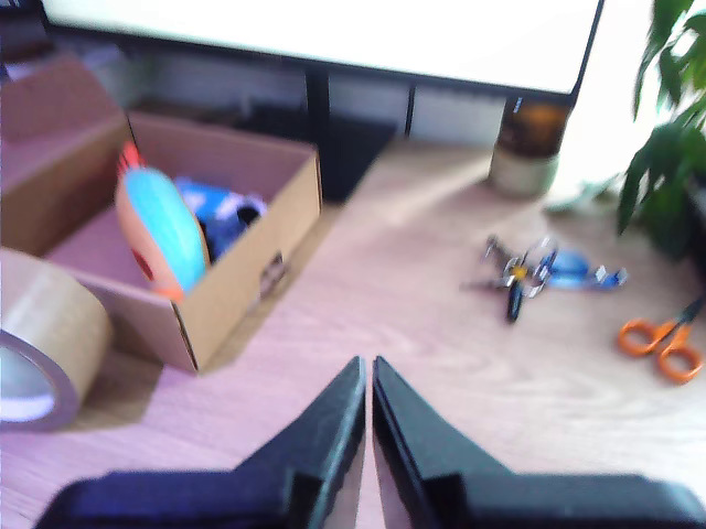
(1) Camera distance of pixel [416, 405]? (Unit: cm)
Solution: 10.1 cm
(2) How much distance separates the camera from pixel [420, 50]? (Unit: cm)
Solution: 41.9 cm
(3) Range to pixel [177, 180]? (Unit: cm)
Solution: 51.8 cm
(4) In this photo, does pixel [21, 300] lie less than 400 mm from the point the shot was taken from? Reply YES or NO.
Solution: YES
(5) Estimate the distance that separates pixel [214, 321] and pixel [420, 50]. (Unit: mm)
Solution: 275 mm
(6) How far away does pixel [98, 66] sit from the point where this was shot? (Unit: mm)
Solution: 617 mm
